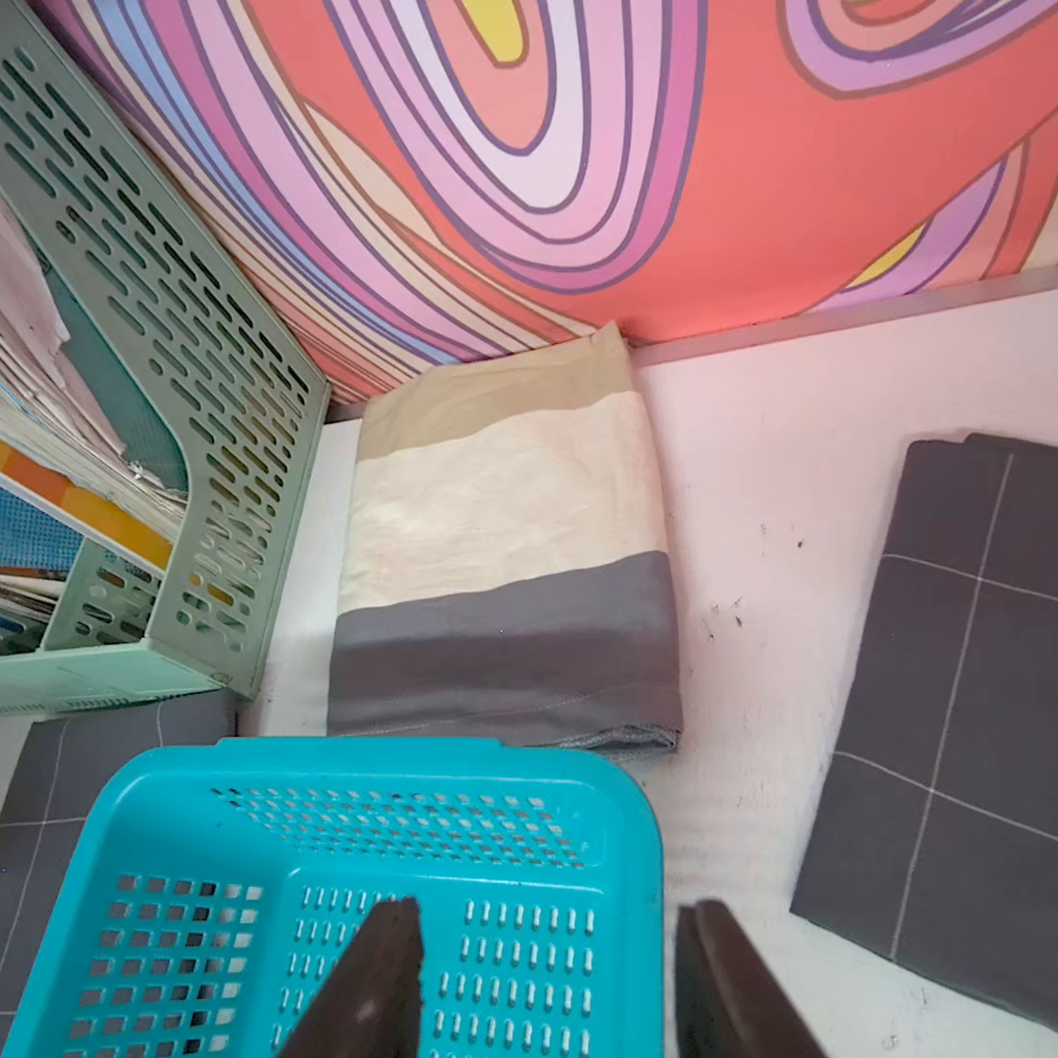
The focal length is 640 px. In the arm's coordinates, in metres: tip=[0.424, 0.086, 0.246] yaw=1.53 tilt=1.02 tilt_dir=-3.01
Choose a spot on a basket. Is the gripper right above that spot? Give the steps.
Basket: at (367, 770)
Where the gripper would land: (708, 965)
Gap right in the image ~ -0.125 m
Gap up in the image ~ 0.064 m
Image right, in the arm's axes = (cos(yaw), sin(yaw)) = (cos(1.53), sin(1.53)) = (0.041, 0.999)
Image up, in the arm's axes = (-sin(yaw), cos(yaw)) = (-0.999, 0.041)
Move = gap right * image right + gap up * image up = -0.125 * (0.041, 0.999) + 0.064 * (-0.999, 0.041) = (-0.069, -0.122) m
Goal = tip + move = (0.424, 0.086) + (-0.069, -0.122) = (0.355, -0.036) m
Distance to move = sqrt((-0.069)**2 + (-0.122)**2) = 0.140 m
Lined up (within 0.02 m)? 0.140 >= 0.02, so no
